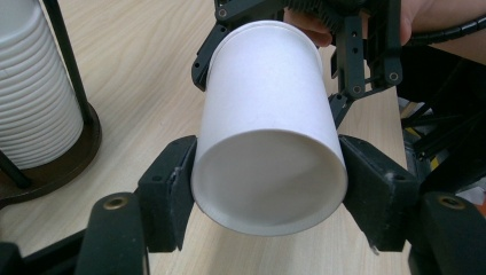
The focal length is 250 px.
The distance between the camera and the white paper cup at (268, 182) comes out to 8.4 centimeters.
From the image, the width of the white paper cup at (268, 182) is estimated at 4.7 centimeters.
